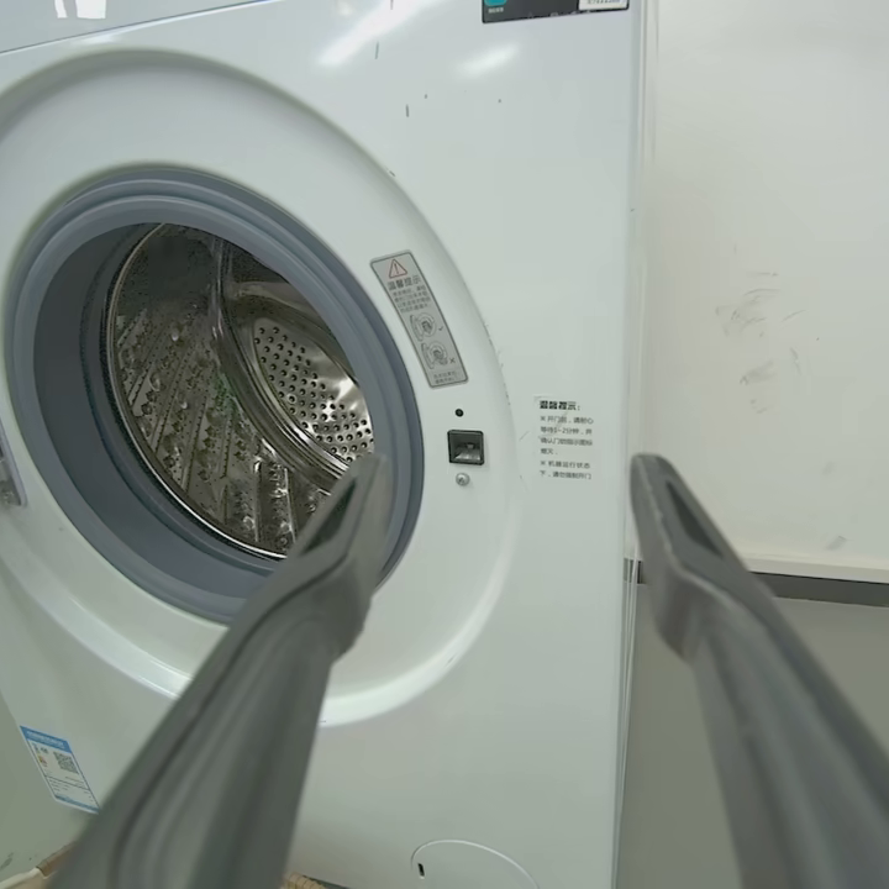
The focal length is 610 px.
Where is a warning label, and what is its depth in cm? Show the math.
Pixel: (396, 269)
Edge pixels: (391, 256), (453, 384)
Size in pixels = √((453 − 391)² + (384 − 256)²) = 142 px
True size ≈ 8.2 cm
Depth = focal length × true size / size in pixels = 610 × 8.2 / 142 = 35.2 cm
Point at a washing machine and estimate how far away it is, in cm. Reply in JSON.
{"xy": [232, 230], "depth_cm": 36.3}
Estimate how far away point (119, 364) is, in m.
0.549
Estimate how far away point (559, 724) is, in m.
0.419
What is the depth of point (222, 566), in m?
0.537
